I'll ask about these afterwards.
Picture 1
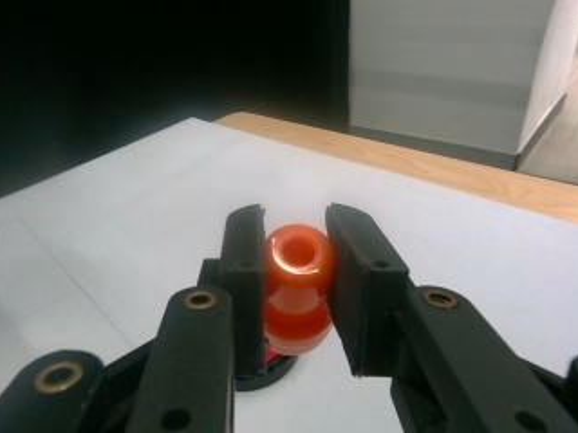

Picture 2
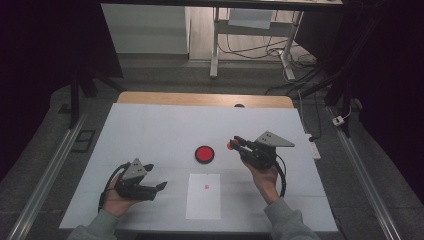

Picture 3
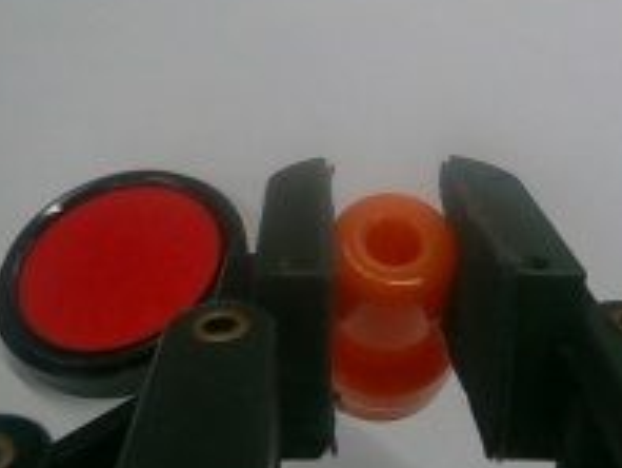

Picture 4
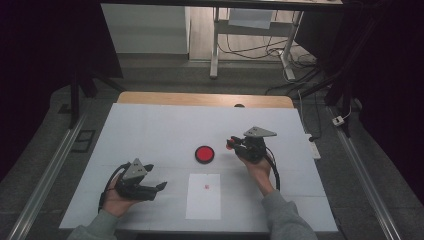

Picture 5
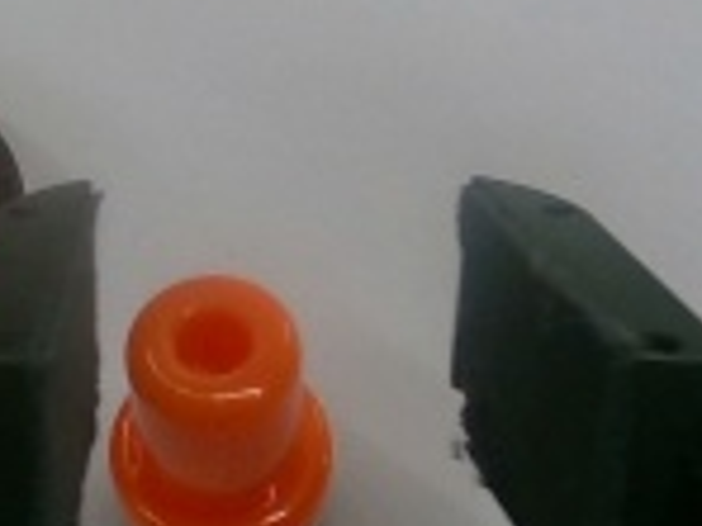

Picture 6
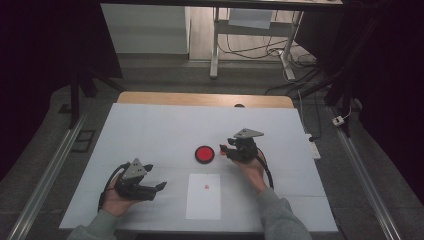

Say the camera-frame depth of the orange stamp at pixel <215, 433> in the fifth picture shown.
10.4 cm
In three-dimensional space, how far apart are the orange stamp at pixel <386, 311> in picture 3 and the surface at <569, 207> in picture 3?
12.7 cm
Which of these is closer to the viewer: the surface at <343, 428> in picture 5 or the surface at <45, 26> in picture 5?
The surface at <343, 428> in picture 5
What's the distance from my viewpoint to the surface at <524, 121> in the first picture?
149.1 cm
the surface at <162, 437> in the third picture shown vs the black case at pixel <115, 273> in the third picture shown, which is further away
The black case at pixel <115, 273> in the third picture shown
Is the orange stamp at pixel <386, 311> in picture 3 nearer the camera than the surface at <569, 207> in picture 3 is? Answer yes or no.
Yes
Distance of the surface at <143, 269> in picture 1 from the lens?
32.3 cm
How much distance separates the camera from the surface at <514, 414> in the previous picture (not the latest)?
9.1 cm
